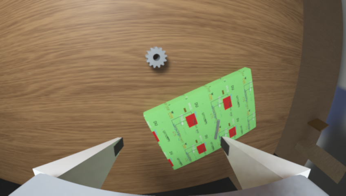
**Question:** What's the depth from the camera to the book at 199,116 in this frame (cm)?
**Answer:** 26.7

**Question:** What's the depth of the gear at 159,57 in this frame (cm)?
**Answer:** 21.3

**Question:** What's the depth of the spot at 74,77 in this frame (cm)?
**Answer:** 20.7

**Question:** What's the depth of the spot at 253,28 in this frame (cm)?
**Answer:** 25.0

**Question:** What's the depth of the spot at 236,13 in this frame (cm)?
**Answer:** 23.2

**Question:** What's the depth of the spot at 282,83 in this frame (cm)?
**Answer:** 32.0

